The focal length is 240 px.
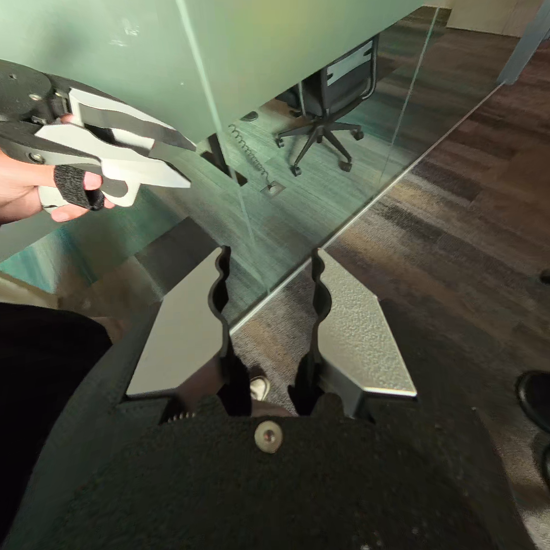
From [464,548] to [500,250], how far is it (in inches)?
70.42

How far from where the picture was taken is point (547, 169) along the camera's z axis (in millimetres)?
1569

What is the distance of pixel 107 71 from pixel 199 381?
0.495m

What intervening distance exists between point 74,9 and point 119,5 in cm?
5.6

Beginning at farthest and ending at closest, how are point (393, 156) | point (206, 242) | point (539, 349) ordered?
1. point (393, 156)
2. point (206, 242)
3. point (539, 349)

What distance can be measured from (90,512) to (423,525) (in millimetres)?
56

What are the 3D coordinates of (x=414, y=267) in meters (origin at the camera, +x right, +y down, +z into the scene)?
(0.779, -0.042, 1.333)

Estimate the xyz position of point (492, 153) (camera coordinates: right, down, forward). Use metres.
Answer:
(1.546, -0.868, 1.692)

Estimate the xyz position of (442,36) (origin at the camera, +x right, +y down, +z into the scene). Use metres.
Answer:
(1.850, -2.652, 2.630)

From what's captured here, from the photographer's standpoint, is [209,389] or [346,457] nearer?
[346,457]

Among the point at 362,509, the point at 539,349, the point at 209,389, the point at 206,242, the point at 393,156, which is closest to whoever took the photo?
the point at 362,509

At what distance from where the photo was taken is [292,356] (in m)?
1.164

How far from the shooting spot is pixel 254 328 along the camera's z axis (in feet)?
4.108

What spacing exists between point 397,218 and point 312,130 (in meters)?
0.906

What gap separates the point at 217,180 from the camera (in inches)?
73.93

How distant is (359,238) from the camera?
4.817 ft

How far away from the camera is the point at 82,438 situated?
0.172 feet

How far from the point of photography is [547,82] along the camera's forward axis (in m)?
2.013

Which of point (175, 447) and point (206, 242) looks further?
point (206, 242)

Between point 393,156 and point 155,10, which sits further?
point 393,156

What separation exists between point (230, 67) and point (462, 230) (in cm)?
154.6

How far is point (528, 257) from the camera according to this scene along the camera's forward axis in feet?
4.235

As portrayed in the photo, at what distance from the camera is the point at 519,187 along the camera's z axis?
59.96 inches
